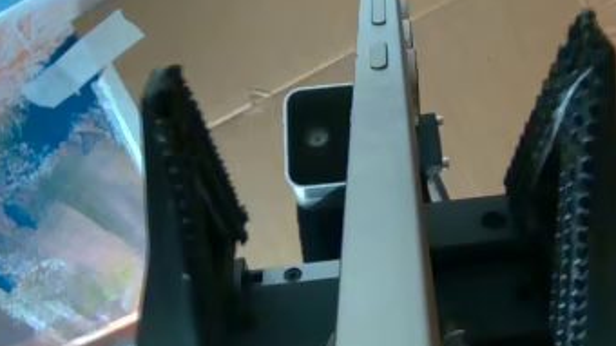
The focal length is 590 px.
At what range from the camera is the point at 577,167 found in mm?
110

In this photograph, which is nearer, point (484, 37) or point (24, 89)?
point (484, 37)

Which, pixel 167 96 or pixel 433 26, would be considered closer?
pixel 167 96

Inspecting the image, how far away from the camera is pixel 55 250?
0.87m

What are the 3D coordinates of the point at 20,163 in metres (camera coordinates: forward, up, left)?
(0.863, 0.013, 0.392)

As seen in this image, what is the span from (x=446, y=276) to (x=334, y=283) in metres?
0.03

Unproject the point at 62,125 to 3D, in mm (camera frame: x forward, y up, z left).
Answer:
(840, 64, 328)

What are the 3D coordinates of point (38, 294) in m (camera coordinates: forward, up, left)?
(0.889, -0.172, 0.378)

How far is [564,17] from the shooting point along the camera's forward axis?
2.188 feet

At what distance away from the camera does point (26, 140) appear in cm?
85.5

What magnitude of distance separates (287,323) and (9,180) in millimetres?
808

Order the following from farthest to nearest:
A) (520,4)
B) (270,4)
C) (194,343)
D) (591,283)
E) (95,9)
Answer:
(95,9), (270,4), (520,4), (194,343), (591,283)

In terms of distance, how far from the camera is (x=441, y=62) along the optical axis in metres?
0.71

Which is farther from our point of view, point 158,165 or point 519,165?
point 519,165

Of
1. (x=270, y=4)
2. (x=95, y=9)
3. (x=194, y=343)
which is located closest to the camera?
(x=194, y=343)

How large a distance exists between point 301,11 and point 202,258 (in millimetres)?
636

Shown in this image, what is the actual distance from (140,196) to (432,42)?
44.0 cm

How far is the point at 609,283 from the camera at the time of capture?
117mm

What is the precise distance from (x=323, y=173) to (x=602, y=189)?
0.11 meters

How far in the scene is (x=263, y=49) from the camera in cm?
75.8

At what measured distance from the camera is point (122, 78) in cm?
80.7

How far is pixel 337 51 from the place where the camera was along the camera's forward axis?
2.417 ft

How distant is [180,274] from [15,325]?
0.88 metres
